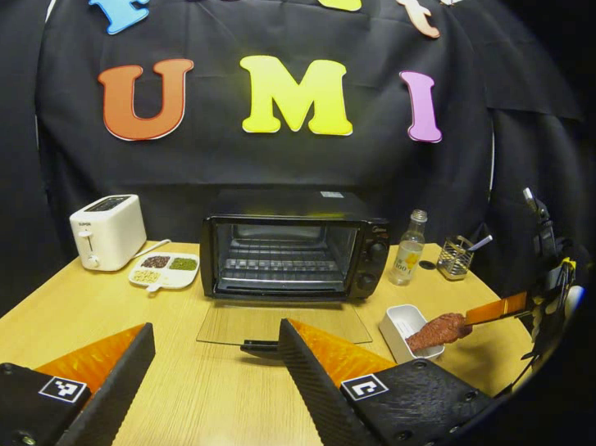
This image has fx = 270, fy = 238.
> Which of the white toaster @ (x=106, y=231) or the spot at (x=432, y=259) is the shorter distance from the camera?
The white toaster @ (x=106, y=231)
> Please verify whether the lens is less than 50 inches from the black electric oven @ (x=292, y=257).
Yes
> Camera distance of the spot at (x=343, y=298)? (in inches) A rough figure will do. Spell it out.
Nineteen inches
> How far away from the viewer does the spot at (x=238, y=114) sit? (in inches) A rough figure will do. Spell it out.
Twenty-five inches
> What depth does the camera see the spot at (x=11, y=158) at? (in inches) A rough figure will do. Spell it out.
Fourteen inches
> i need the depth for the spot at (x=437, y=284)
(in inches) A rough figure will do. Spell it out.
Twenty-two inches
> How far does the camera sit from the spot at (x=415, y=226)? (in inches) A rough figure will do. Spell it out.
Twenty inches
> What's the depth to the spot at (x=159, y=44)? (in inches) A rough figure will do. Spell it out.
Twenty inches
